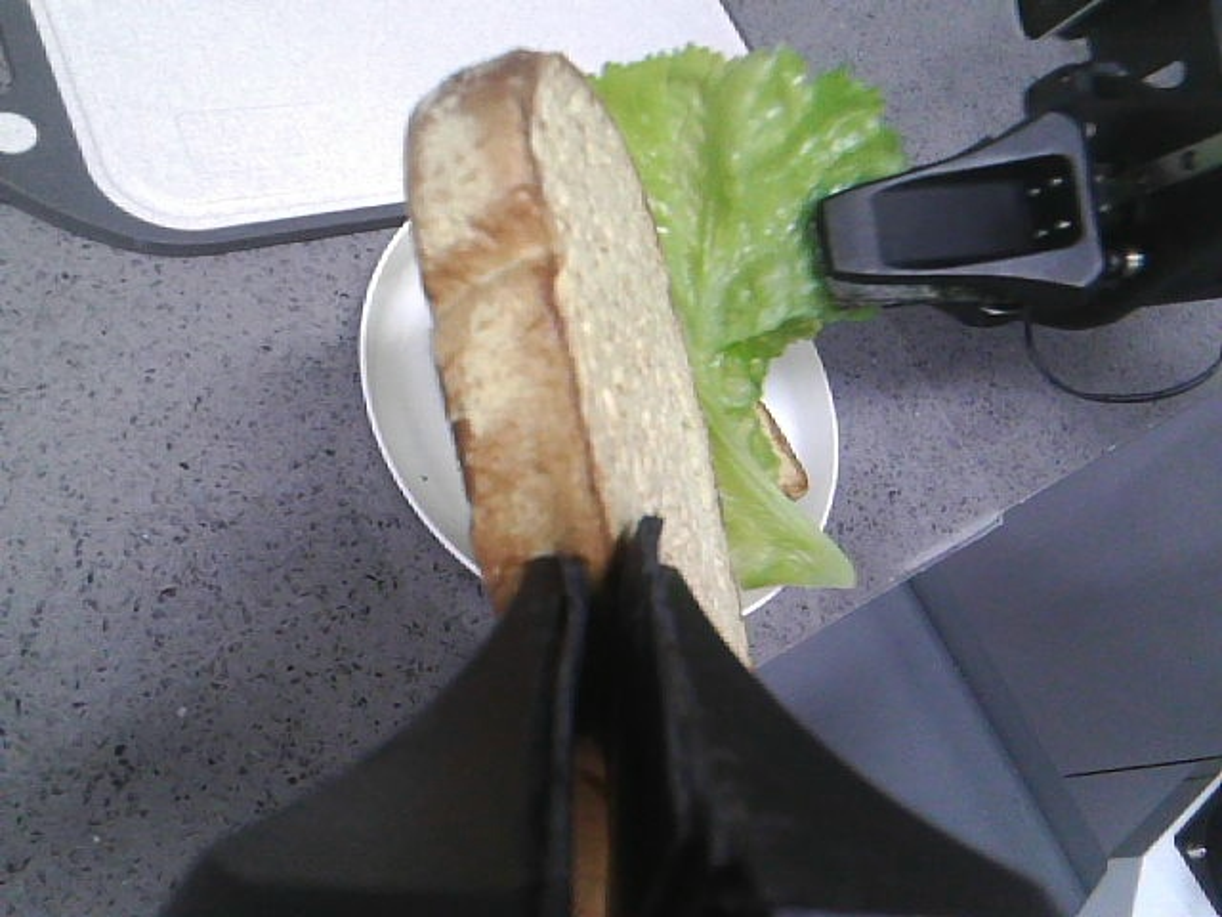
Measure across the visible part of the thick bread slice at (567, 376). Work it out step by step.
True size ≈ 6.9 cm
Edges: (504, 56), (605, 564)
Size in pixels = √((605 - 504)² + (564 - 56)²) = 518 px
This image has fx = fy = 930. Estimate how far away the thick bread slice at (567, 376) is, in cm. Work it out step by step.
Distance from the camera = focal length · true size / size in pixels = 930 · 6.9 / 518 = 12.4 cm
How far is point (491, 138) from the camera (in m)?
0.121
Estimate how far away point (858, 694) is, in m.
1.359
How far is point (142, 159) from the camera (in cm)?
30.7
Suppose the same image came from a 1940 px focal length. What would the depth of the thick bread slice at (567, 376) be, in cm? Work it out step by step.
Distance from the camera = focal length · true size / size in pixels = 1940 · 6.9 / 518 = 25.8 cm
